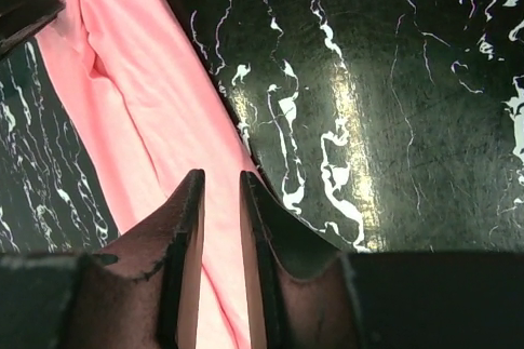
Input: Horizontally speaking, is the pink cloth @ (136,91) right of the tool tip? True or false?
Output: False
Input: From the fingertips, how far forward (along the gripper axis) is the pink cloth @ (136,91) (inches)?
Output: 8.1 inches
